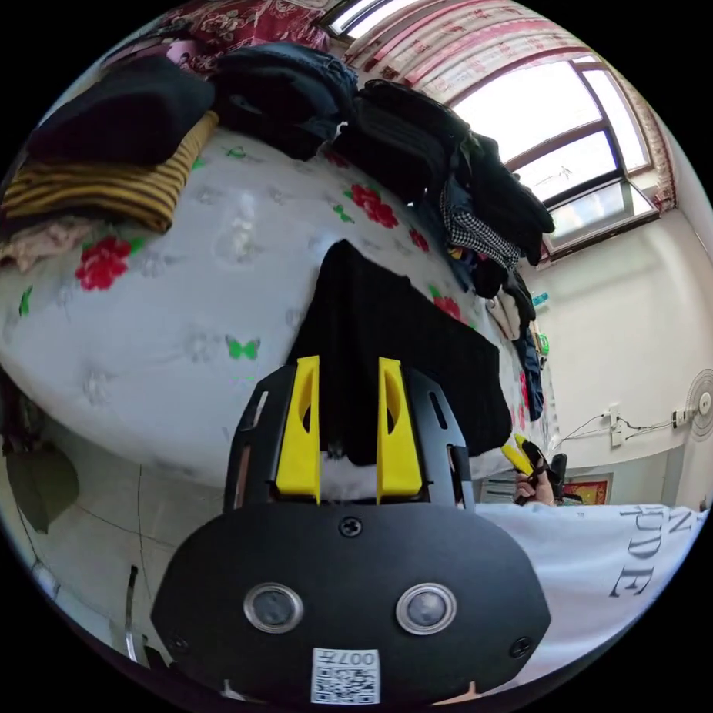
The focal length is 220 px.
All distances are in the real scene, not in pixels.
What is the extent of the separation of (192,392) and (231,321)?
0.103 m

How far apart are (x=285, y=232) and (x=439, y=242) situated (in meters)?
0.637

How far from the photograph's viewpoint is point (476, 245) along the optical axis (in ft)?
1.976

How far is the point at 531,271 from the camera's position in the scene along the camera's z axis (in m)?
1.934

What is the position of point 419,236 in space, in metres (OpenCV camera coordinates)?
(0.216, -0.411, 0.663)

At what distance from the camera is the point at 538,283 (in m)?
1.877

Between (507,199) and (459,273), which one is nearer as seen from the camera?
(507,199)

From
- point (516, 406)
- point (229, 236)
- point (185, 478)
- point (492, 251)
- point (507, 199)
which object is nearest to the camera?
point (185, 478)

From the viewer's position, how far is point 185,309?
8.62 inches

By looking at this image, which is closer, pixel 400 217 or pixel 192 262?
pixel 192 262

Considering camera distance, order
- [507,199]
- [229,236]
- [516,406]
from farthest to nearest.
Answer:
[516,406] > [507,199] > [229,236]

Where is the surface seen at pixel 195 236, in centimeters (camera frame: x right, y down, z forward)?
(-24.0, -18.0, 24.2)

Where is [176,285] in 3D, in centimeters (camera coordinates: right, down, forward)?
(-23.5, -9.4, 21.6)

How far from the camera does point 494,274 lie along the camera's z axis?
71.5 centimetres

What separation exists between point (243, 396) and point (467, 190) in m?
0.760

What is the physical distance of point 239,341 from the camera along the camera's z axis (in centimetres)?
25.4

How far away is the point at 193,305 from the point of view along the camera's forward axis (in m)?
0.226

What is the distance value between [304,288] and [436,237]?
654 millimetres

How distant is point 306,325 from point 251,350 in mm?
86

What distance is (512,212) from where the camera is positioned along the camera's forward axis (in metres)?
0.469

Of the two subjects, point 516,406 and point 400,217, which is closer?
point 400,217

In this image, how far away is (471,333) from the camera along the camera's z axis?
0.558 m

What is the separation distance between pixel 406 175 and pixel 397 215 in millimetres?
161
